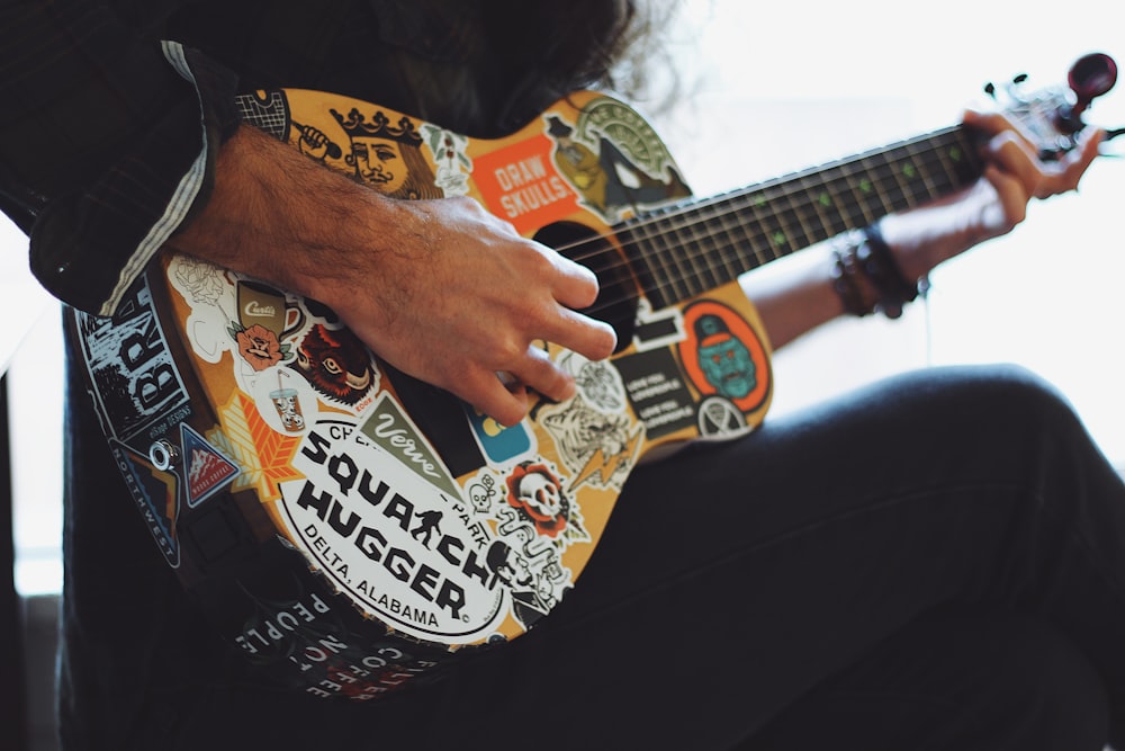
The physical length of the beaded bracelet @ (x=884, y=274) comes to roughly 82 mm.
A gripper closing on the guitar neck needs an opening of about 57 mm.
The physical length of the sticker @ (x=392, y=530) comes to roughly 162 mm.
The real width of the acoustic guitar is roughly 347 mm.
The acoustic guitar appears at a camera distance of 806 mm.
